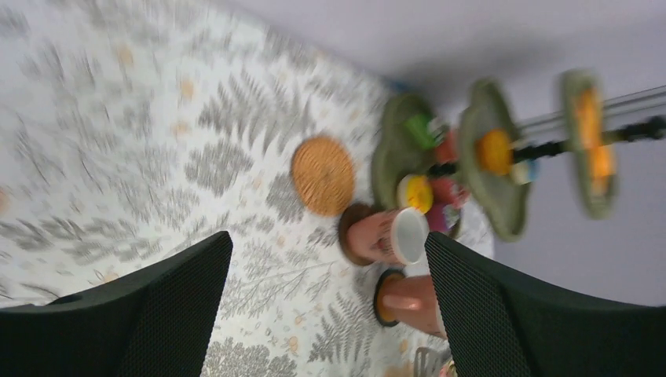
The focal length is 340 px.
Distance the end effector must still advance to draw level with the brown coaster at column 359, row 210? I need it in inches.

8.2 inches.

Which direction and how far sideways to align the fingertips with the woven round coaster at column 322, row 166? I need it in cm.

1.4 centimetres to the left.

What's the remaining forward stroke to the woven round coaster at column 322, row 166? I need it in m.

0.231 metres.

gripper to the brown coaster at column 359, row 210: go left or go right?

Right.

